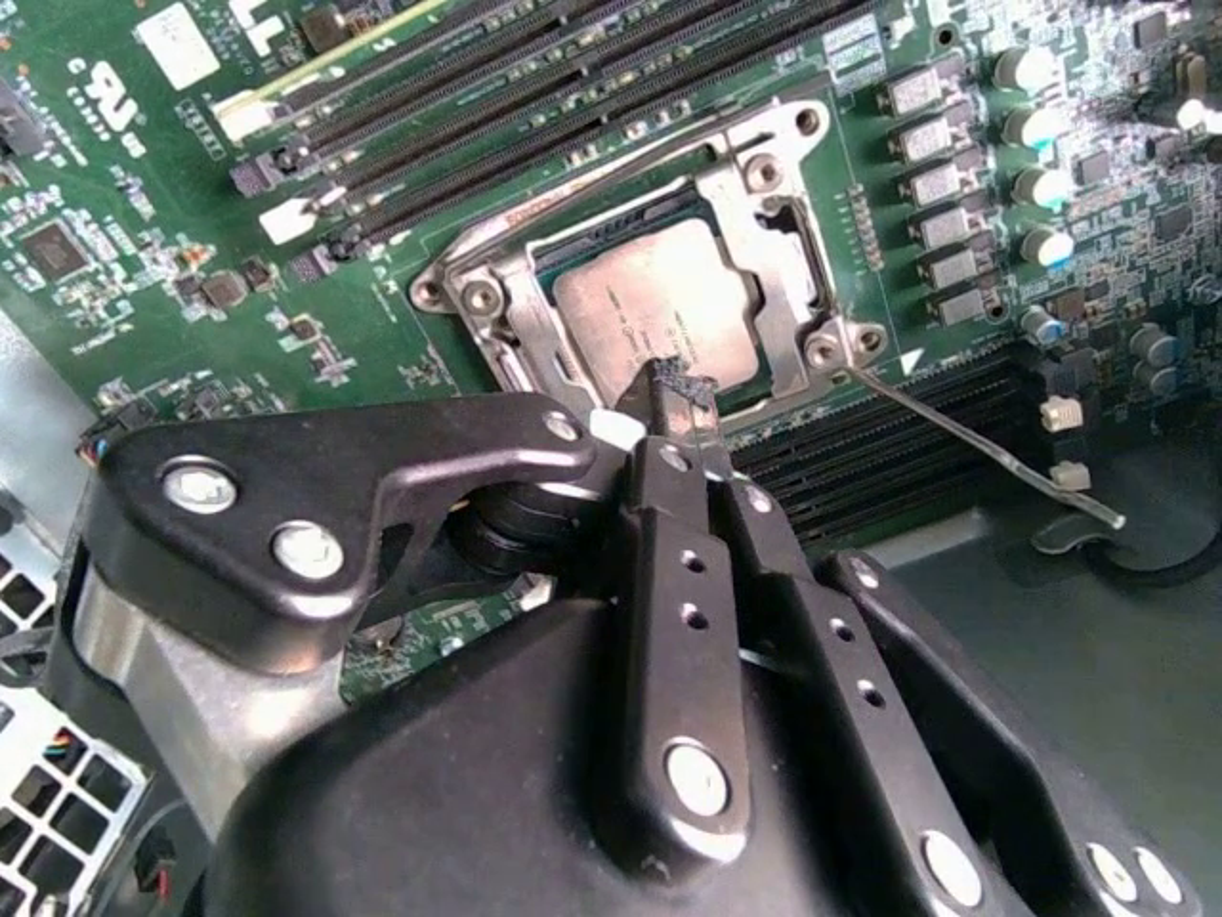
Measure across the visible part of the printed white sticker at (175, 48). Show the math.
Actual size ≈ 1.2 cm
Endpoints: (155, 61), (201, 33)
Size in the image = √((201 − 155)² + (61 − 33)²) = 54 px
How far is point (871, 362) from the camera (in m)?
0.194
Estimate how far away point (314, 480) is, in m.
0.078
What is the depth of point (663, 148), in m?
0.164
